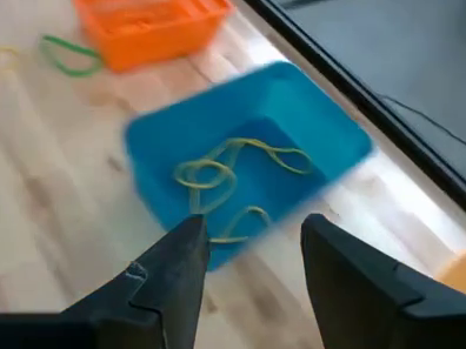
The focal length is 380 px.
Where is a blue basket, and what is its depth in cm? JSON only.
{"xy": [271, 107], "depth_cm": 39.7}
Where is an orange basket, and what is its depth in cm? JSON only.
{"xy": [151, 6], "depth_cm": 46.7}
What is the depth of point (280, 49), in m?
0.481
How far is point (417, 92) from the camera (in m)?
1.870
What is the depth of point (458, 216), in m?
0.388
